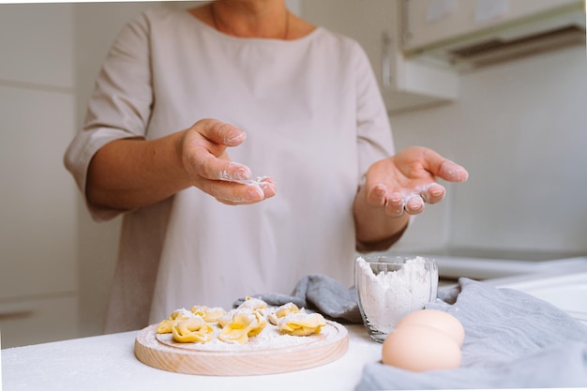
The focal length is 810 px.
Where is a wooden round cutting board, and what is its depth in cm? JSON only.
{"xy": [241, 354], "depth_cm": 69.0}
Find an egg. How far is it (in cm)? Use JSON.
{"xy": [420, 349], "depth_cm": 64.1}
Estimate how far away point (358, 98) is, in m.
1.308
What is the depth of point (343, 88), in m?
1.281
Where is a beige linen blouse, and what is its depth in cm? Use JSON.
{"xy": [282, 142], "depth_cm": 118.3}
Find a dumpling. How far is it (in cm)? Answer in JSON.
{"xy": [301, 323], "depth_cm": 74.5}
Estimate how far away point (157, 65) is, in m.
1.170
